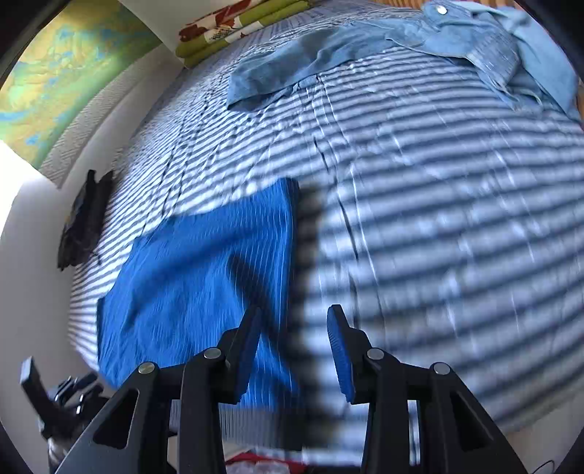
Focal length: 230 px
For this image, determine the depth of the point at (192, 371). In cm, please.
6.4
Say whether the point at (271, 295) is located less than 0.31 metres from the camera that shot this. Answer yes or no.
Yes.
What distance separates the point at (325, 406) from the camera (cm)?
11.7
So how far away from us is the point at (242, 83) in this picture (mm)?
249
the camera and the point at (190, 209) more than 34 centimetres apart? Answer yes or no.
No.
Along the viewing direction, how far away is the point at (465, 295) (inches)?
4.0
